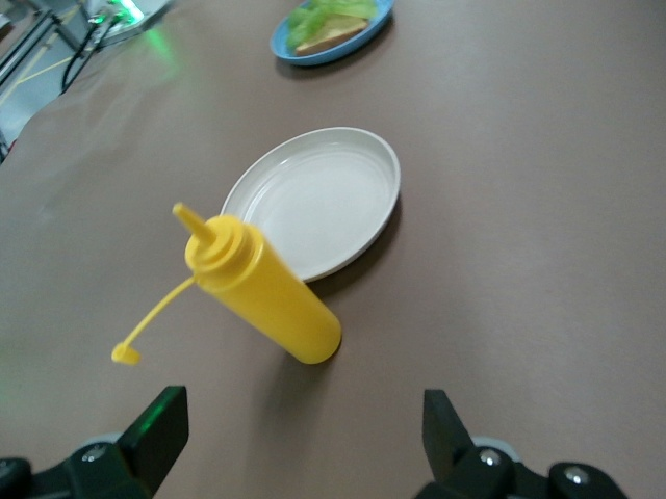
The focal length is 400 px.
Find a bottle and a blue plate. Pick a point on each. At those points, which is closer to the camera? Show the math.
Bottle: pixel (232, 260), depth ≈ 21.4 cm
Blue plate: pixel (278, 42), depth ≈ 63.2 cm
Depths: 21.4 < 63.2
Closer: bottle
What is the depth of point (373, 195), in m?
0.40
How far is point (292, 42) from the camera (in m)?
0.61
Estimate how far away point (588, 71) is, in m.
0.39
